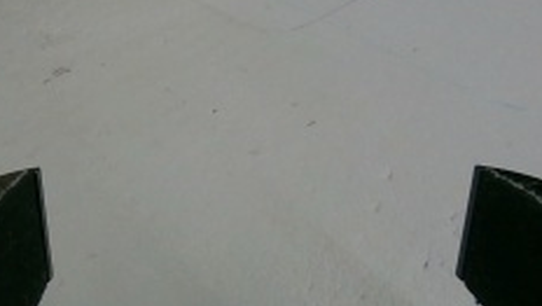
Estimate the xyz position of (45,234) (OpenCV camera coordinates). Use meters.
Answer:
(-0.046, 0.017, 0.097)

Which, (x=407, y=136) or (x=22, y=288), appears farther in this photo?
(x=407, y=136)

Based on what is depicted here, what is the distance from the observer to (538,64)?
28.4cm

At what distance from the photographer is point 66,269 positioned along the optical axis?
0.541 feet

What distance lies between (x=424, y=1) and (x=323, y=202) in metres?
0.180

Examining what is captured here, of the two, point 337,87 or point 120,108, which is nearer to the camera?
point 120,108

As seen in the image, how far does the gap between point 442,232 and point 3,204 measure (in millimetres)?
159

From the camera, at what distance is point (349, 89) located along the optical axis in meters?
0.254

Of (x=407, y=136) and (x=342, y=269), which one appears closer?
(x=342, y=269)

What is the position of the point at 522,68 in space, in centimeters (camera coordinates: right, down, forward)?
(12.6, -4.2, 28.0)

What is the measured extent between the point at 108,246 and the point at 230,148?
0.223 ft

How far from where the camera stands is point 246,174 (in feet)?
0.677

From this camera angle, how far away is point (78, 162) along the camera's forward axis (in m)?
0.201

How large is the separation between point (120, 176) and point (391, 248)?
107mm

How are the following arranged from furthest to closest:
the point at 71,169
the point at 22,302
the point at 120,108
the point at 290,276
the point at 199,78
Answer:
the point at 199,78 > the point at 120,108 > the point at 71,169 > the point at 290,276 > the point at 22,302

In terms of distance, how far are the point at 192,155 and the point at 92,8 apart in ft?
0.458

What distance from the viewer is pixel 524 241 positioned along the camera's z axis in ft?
0.293

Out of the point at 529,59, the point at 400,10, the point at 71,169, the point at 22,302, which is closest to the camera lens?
the point at 22,302

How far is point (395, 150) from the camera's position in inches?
8.89

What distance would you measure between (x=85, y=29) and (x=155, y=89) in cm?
7.1

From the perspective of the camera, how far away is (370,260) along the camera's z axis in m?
0.182

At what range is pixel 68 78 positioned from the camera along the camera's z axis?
24.2 centimetres

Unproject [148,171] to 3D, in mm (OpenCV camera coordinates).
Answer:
(-50, 8, 201)
